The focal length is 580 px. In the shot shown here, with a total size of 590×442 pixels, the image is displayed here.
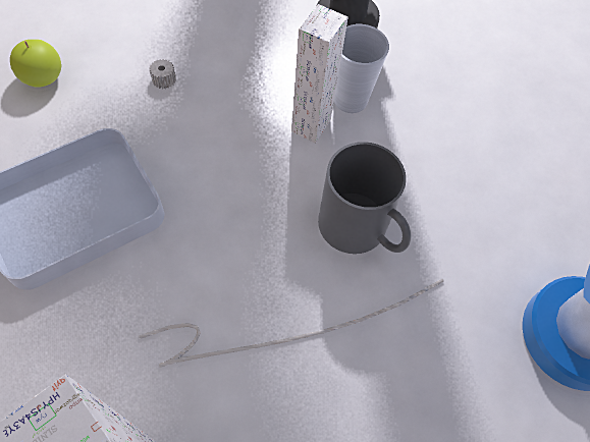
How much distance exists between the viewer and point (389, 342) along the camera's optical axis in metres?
0.663

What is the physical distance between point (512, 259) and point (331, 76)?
319 millimetres

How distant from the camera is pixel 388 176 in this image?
2.225 feet

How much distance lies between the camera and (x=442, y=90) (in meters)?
0.842

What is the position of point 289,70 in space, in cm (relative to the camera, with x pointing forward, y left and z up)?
(84.4, 0.7, 21.9)

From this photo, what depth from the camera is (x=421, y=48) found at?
87.8 centimetres

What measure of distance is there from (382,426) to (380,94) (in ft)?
1.502

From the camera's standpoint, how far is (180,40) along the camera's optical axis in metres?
0.861

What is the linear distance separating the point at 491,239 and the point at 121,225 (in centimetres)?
46.4

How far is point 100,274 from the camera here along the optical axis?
68.5cm

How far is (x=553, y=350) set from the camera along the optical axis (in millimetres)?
632

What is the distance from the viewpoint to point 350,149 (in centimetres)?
65.4

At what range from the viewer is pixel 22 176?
28.75 inches

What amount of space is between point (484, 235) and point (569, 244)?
110 millimetres

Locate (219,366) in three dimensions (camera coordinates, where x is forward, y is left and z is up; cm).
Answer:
(64.2, 8.3, -16.1)

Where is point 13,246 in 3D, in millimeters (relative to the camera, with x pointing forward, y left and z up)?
(693, 334, -31)
